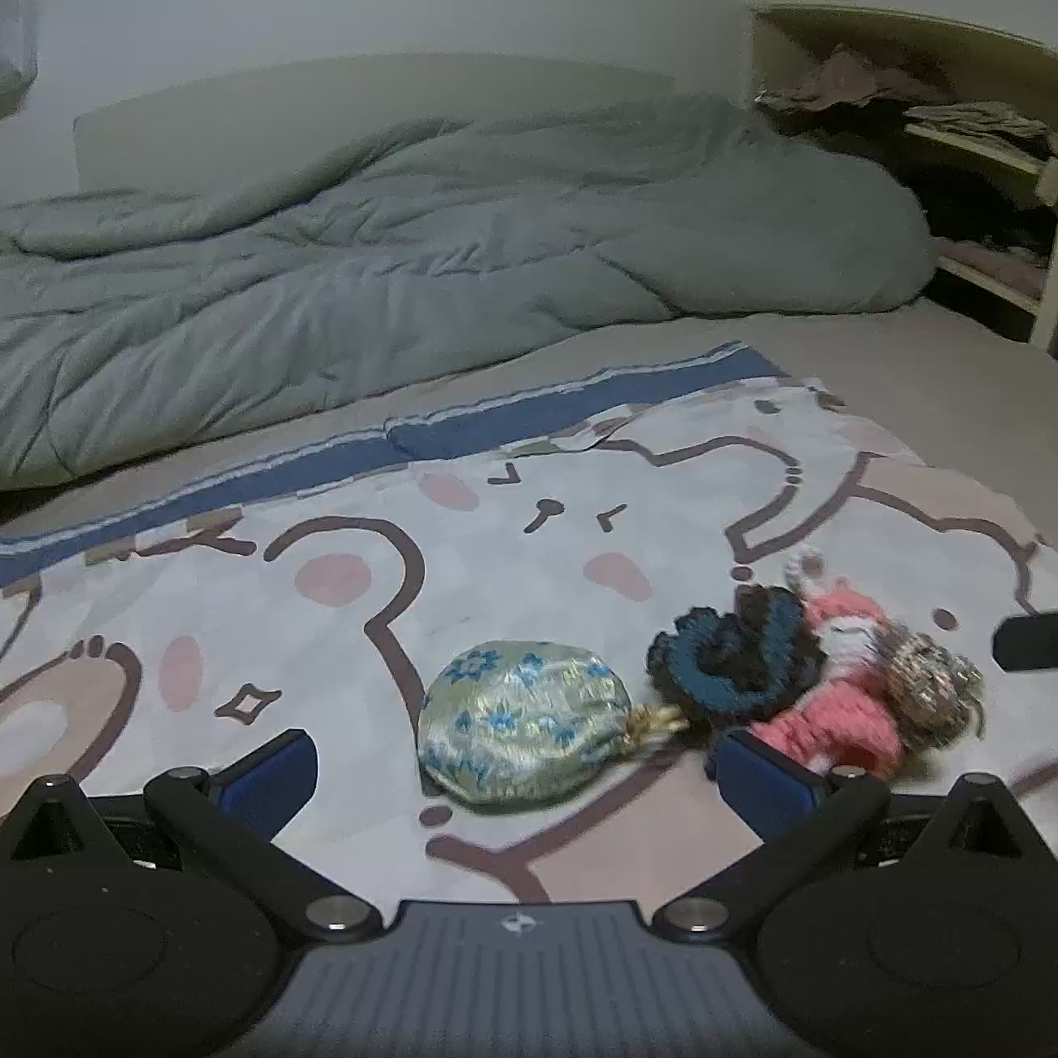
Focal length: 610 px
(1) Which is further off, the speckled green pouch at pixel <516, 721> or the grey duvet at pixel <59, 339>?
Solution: The grey duvet.
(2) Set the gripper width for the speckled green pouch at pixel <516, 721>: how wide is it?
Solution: ~9.0 cm.
